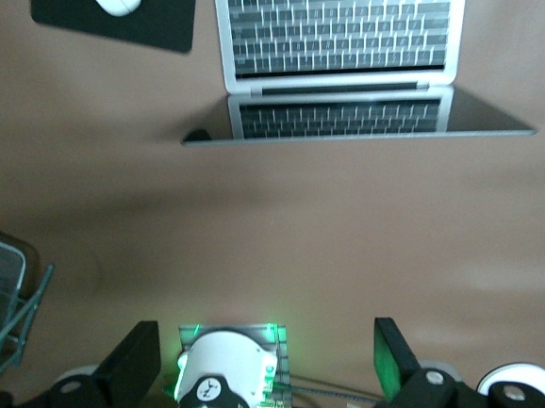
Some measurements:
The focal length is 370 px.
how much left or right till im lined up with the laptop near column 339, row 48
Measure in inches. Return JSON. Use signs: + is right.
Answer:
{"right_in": 2.8}
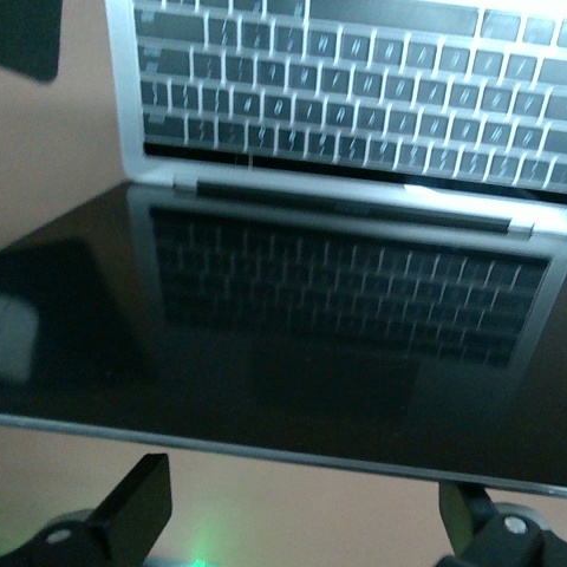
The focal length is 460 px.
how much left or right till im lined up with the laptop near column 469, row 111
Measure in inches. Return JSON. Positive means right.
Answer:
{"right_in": 3.5}
